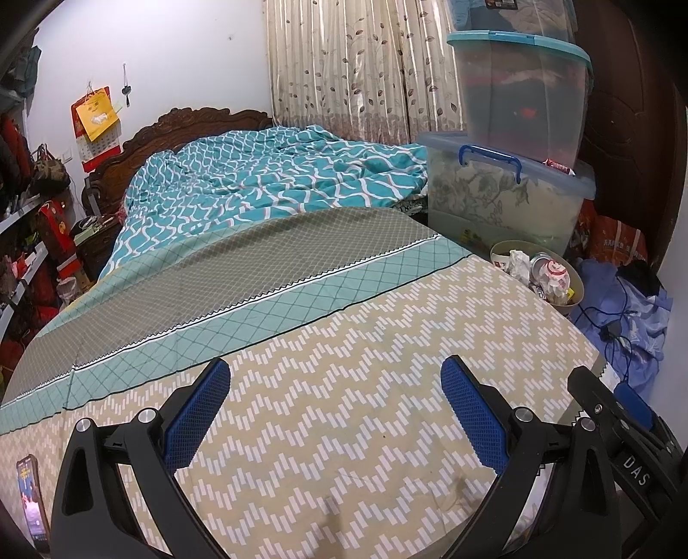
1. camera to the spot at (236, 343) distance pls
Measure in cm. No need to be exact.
I'd say 31 centimetres.
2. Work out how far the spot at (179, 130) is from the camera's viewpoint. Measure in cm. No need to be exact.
Roughly 162 centimetres from the viewpoint.
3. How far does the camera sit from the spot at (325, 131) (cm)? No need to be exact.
Roughly 141 centimetres from the viewpoint.
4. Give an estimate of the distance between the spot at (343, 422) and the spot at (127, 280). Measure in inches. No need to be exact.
It's about 22 inches.
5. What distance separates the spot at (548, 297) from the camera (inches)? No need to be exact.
About 13 inches from the camera.
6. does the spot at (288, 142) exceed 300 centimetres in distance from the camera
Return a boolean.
false
